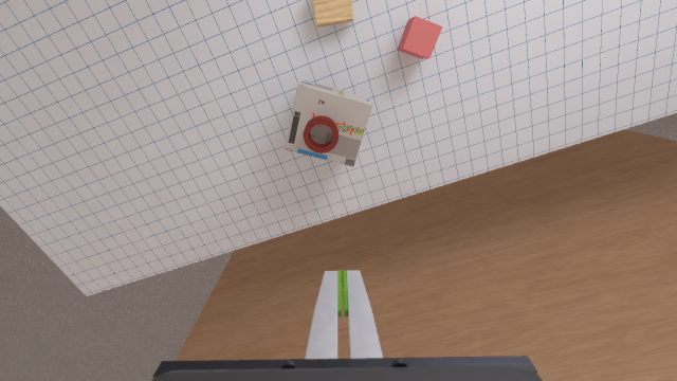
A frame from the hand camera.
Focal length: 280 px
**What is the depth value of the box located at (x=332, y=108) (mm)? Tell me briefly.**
Estimated at 381 mm.

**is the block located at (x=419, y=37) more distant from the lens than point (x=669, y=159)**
no

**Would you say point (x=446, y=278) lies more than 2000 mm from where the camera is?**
no

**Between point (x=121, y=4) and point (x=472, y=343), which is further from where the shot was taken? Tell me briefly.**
Point (x=472, y=343) is deeper.

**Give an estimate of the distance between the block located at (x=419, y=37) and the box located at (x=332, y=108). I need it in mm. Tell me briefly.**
They're about 158 mm apart.

